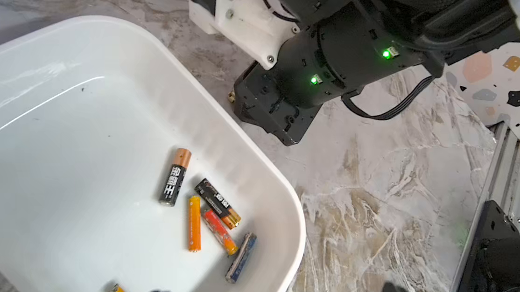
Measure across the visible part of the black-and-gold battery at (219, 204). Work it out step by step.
Actual size ≈ 5.0 cm
Edge pixels: (199, 182), (237, 225)
Apparent size = √((237 - 199)² + (225 - 182)²) = 57 px
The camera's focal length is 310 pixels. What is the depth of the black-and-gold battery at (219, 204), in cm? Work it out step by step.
Distance from the camera = focal length × actual size / apparent size = 310 × 5.0 / 57 = 27.2 cm
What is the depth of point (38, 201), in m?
0.232
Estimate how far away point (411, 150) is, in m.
0.466
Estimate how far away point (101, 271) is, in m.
0.234
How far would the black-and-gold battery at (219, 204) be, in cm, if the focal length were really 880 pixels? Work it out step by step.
Distance from the camera = focal length × actual size / apparent size = 880 × 5.0 / 57 = 77.2 cm
